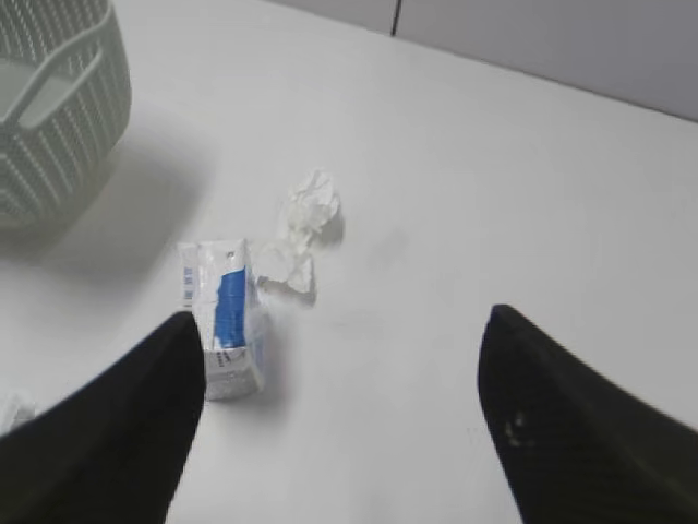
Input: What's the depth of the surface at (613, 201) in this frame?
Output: About 441 millimetres.
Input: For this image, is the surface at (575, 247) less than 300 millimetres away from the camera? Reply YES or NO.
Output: NO.
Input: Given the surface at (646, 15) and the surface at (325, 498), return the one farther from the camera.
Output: Farther: the surface at (646, 15)
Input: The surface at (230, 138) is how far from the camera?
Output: Roughly 442 millimetres.
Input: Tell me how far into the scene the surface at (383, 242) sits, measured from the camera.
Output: About 407 millimetres.
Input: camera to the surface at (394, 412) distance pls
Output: I'd estimate 349 millimetres.
